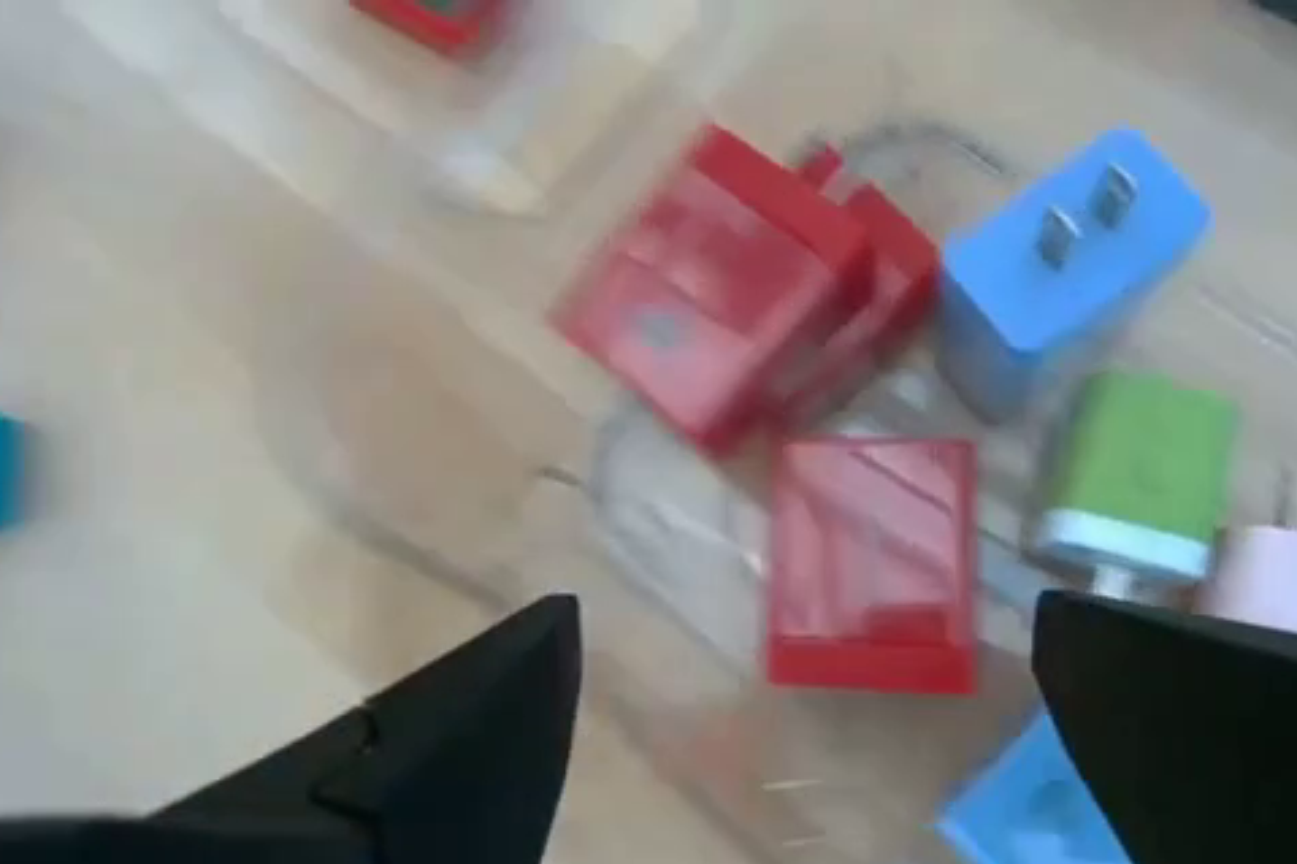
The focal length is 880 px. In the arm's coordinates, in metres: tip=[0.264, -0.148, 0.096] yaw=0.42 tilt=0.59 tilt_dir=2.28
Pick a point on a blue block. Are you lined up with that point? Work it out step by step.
Blue block: at (1024, 307)
Where the gripper would land: (855, 646)
Gap right in the picture: about 0.035 m
Gap up in the picture: about 0.063 m
Picture right, in the arm's axes = (cos(yaw), sin(yaw)) = (cos(0.42), sin(0.42)) = (0.913, 0.408)
Picture up, in the arm's axes = (-sin(yaw), cos(yaw)) = (-0.408, 0.913)
Move = gap right * picture right + gap up * picture up = 0.035 * (0.913, 0.408) + 0.063 * (-0.408, 0.913) = (0.006, 0.072) m
Goal = tip + move = (0.264, -0.148) + (0.006, 0.072) = (0.270, -0.076) m
Distance to move = sqrt(0.006^2 + 0.072^2) = 0.072 m
Lined up (within 0.02 m)? 0.072 >= 0.02, so no
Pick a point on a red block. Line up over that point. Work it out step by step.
Red block: at (875, 537)
Where the gripper would land: (855, 646)
Gap right in the picture: about 0.005 m
Gap up in the picture: about 0.023 m
Picture right, in the arm's axes = (cos(yaw), sin(yaw)) = (cos(0.42), sin(0.42)) = (0.913, 0.408)
Picture up, in the arm's axes = (-sin(yaw), cos(yaw)) = (-0.408, 0.913)
Move = gap right * picture right + gap up * picture up = 0.005 * (0.913, 0.408) + 0.023 * (-0.408, 0.913) = (-0.005, 0.023) m
Goal = tip + move = (0.264, -0.148) + (-0.005, 0.023) = (0.259, -0.125) m
Distance to move = sqrt((-0.005)^2 + 0.023^2) = 0.024 m
Already lined up (within 0.02 m)? 0.024 >= 0.02, so no
